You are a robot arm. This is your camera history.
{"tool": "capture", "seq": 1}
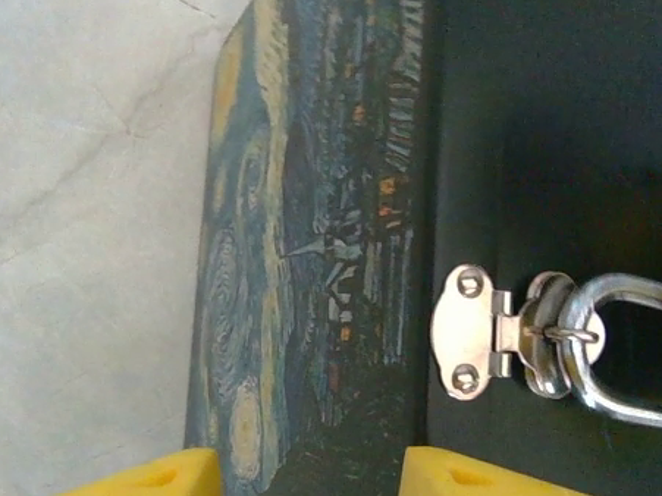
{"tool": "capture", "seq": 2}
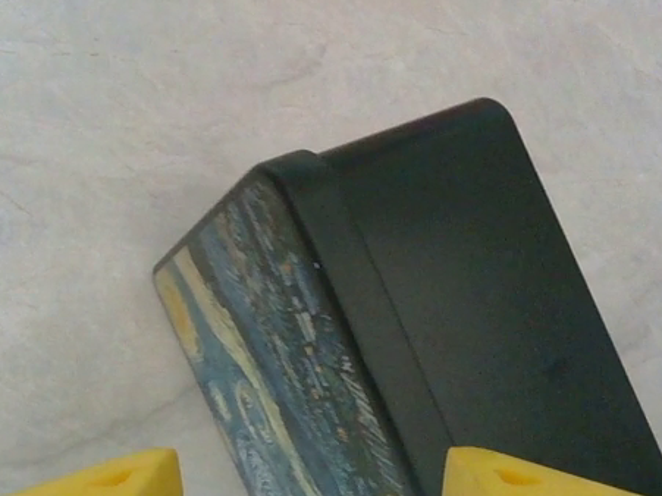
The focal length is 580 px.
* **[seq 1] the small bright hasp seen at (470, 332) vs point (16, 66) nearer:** the small bright hasp seen at (470, 332)
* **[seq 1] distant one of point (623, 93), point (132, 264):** point (132, 264)
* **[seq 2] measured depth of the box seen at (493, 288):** 16.5 cm
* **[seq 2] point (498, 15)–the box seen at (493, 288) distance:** 33.9 cm
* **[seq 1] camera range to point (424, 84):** 10.9 cm
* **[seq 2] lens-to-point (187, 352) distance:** 29.0 cm
